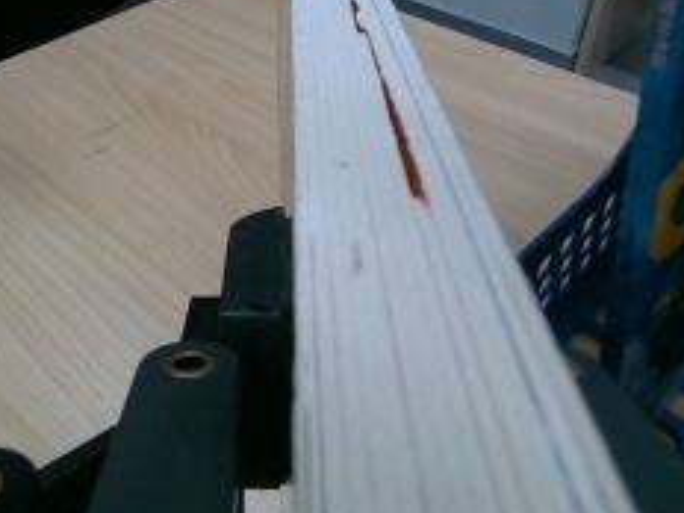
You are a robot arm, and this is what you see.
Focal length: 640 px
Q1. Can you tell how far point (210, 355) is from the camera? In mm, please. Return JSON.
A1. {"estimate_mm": 78}

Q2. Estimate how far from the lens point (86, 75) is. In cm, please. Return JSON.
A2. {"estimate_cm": 47.6}

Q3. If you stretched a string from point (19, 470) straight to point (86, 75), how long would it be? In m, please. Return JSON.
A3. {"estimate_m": 0.474}

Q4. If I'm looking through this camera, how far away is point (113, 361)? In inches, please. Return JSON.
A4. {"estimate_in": 11.7}

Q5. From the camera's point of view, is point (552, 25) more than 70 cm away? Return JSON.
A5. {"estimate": true}

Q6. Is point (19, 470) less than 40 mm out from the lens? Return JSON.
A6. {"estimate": false}

